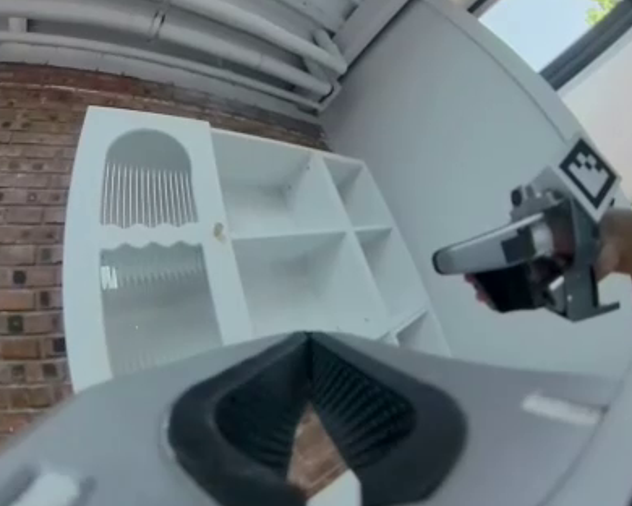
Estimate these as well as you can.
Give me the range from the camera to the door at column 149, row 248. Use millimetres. 372 mm
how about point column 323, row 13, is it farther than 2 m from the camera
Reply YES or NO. NO
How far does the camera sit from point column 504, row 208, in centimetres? 86.9 cm
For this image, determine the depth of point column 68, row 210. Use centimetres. 28.8 cm
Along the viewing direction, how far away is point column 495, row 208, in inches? 35.4 in
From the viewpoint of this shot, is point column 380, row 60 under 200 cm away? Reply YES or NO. YES
